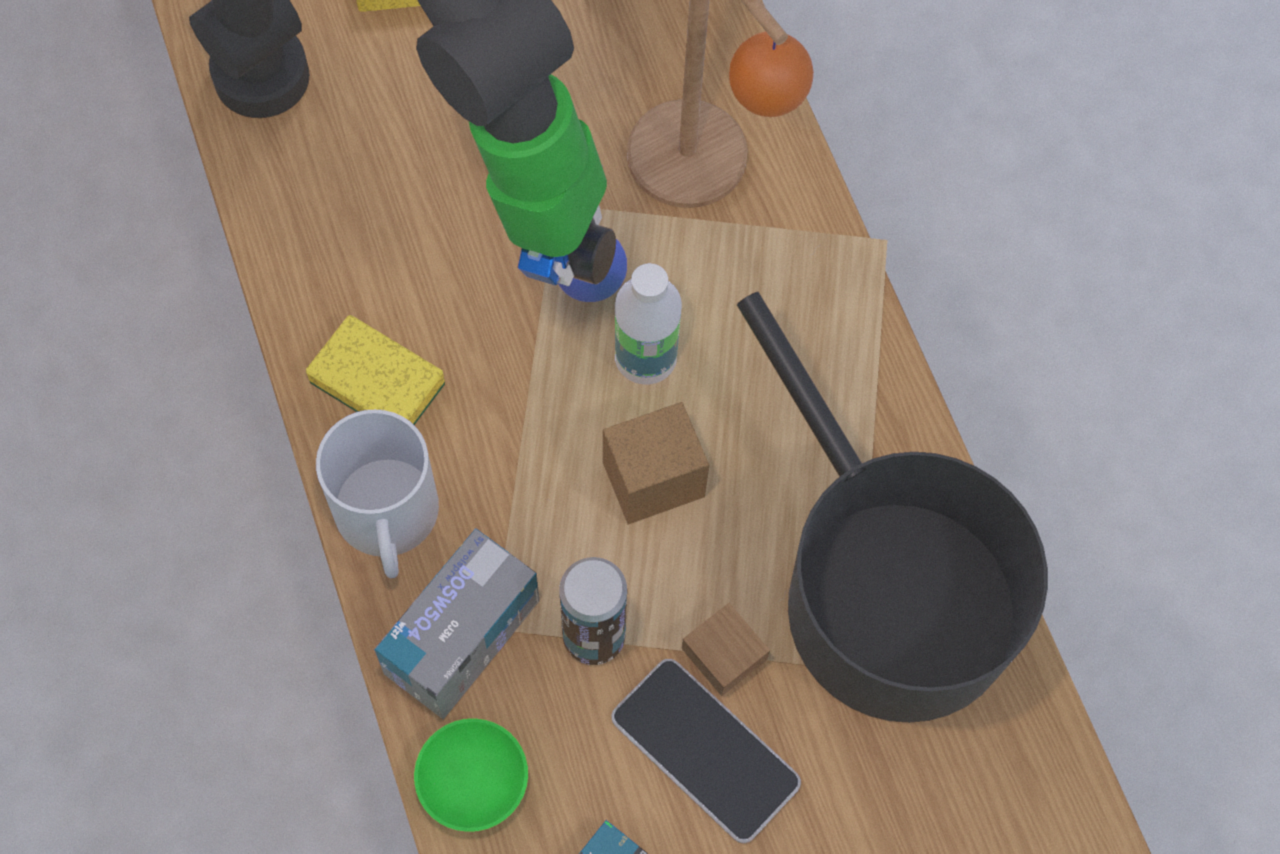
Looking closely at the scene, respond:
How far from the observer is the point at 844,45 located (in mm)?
2650

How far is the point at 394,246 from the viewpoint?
5.715ft

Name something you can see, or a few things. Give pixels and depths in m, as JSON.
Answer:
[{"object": "ball", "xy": [771, 75], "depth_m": 1.465}, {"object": "mug", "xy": [376, 479], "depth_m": 1.650}]

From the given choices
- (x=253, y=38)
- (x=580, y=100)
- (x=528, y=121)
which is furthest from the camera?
(x=580, y=100)

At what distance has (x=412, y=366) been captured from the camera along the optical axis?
1667mm

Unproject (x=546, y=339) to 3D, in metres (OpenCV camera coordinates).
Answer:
(-0.084, -0.079, 1.706)

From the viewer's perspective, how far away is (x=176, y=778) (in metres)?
2.24

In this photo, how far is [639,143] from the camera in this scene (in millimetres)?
1772

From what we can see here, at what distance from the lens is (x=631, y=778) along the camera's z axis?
1559 millimetres

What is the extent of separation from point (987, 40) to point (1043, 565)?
1.33 metres

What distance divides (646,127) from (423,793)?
0.65 m

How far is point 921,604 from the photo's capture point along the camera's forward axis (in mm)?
1613

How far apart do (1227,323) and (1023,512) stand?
109.3 centimetres

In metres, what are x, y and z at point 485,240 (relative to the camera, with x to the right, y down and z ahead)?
(-0.142, -0.171, 1.746)

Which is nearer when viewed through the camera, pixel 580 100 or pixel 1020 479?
pixel 580 100

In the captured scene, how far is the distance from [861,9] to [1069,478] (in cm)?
74.2

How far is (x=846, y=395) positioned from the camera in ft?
5.54

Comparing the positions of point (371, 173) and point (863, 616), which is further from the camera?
point (371, 173)
